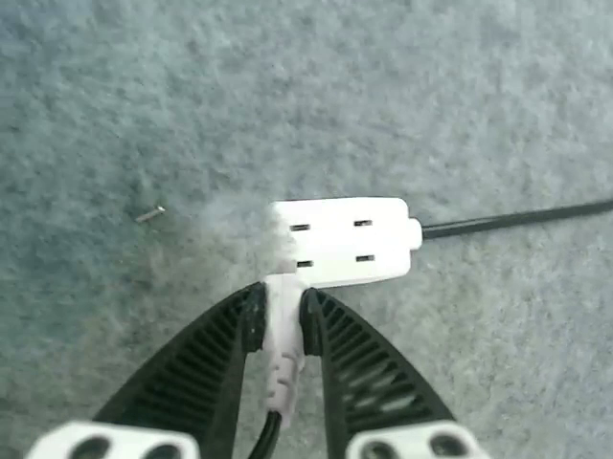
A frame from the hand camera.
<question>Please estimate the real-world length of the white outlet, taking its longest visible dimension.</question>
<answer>49 millimeters</answer>
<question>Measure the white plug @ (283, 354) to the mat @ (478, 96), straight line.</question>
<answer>126 millimeters</answer>
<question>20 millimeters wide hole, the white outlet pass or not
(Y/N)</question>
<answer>N</answer>
